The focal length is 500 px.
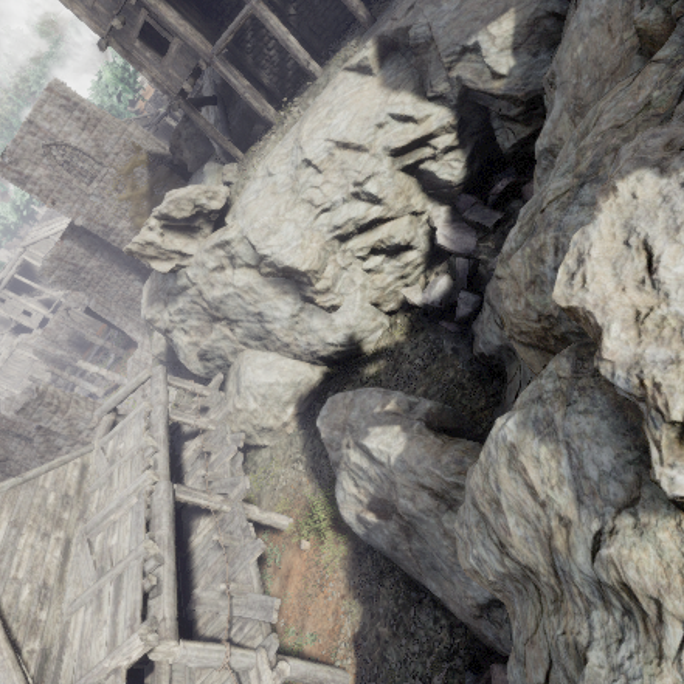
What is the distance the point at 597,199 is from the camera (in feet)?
13.1

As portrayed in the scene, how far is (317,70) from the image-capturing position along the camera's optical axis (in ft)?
54.7

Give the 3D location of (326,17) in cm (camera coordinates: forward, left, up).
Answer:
(1738, 56, 1174)

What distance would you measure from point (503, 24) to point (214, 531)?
50.3 feet

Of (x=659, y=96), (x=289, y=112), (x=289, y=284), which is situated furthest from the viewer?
(x=289, y=112)

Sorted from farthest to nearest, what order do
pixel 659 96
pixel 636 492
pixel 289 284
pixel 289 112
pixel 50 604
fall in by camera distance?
pixel 289 112 → pixel 289 284 → pixel 50 604 → pixel 659 96 → pixel 636 492

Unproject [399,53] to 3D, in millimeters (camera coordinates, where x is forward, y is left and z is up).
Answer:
(14639, -1742, 8777)

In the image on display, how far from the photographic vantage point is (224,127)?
19.3m

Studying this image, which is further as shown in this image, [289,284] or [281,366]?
[281,366]

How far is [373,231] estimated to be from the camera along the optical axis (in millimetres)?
15187

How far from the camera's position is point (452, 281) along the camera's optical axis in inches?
537

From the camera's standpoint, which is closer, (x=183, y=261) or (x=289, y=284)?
(x=289, y=284)

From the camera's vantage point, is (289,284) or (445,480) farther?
(289,284)

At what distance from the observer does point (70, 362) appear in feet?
160

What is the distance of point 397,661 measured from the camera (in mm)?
11083

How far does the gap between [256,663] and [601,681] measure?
9.29m

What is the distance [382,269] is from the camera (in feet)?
51.0

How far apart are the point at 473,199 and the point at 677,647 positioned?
12637mm

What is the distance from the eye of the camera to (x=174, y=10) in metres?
15.8

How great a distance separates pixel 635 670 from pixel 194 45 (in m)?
19.1

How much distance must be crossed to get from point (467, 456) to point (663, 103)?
5890 millimetres

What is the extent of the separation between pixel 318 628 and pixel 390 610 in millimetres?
2497

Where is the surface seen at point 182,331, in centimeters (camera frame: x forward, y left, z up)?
(2034, 654, 50)
